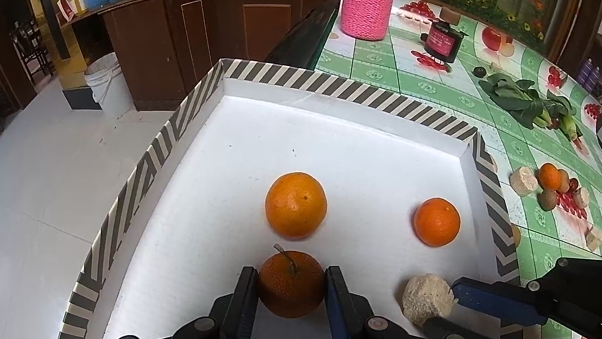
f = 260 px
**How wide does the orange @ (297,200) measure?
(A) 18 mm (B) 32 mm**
B

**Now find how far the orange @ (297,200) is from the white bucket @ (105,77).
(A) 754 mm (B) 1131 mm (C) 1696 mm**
C

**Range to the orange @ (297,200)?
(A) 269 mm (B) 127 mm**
B

